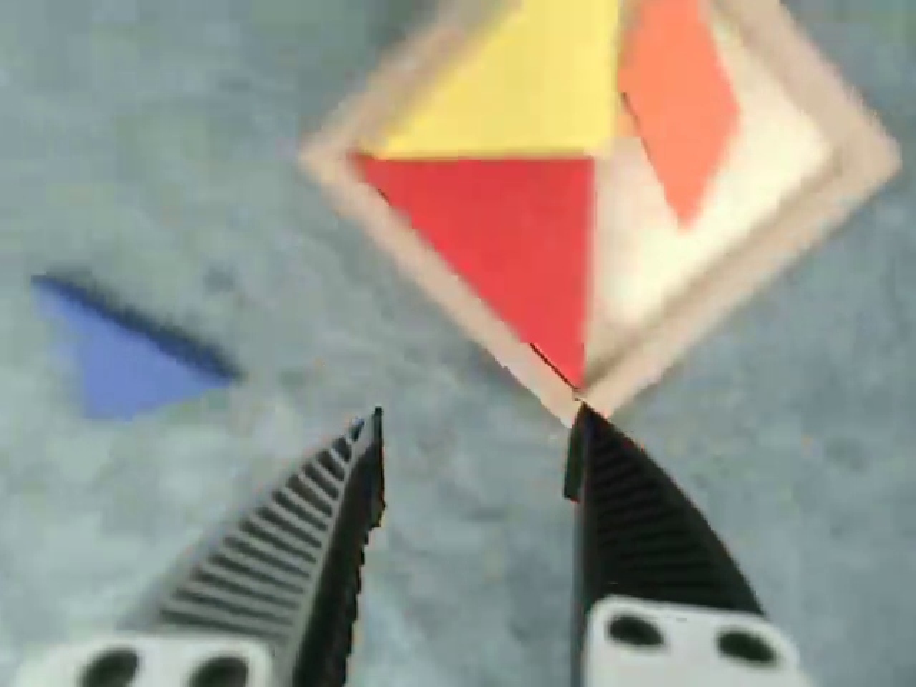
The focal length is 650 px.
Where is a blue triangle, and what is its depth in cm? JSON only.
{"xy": [123, 359], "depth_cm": 19.8}
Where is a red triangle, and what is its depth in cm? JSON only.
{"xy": [507, 228], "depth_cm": 18.6}
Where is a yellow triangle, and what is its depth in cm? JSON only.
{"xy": [521, 95], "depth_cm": 18.0}
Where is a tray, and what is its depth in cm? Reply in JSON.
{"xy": [760, 266], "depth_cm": 19.0}
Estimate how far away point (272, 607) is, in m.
0.080
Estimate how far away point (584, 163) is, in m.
0.184
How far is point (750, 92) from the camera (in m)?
0.184
